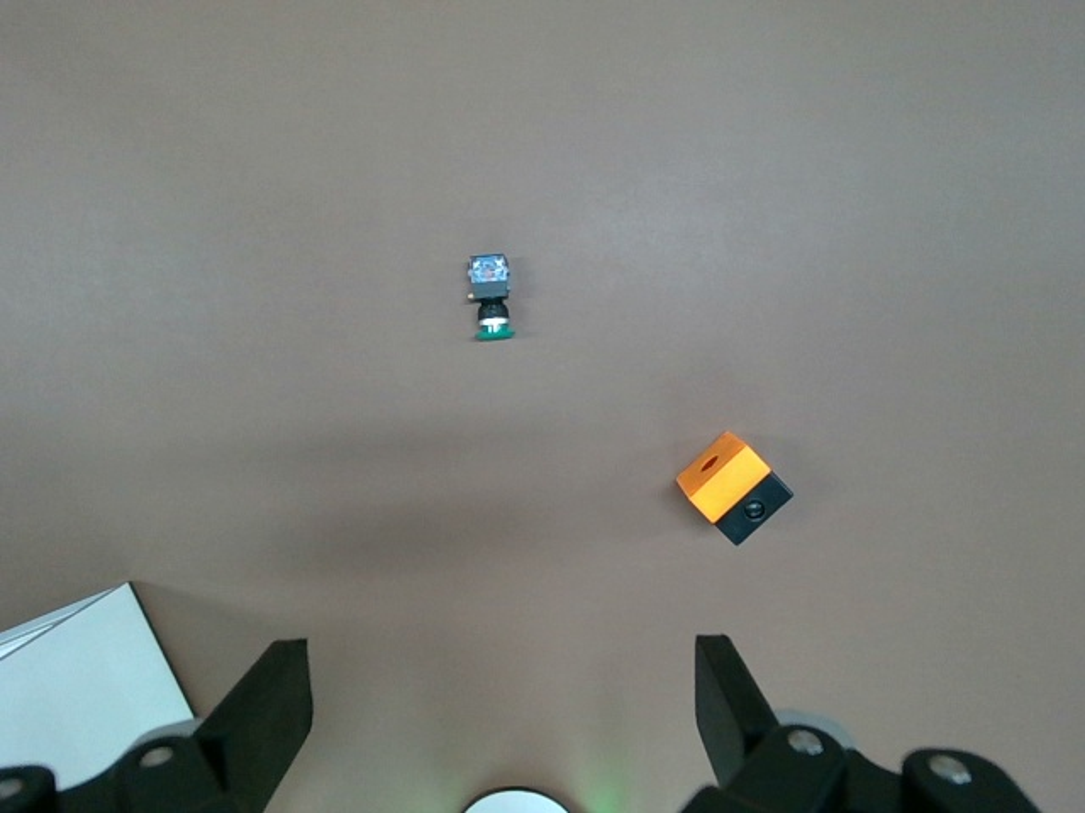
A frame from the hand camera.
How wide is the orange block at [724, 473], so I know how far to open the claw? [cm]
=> About 7.0cm, judging by the image.
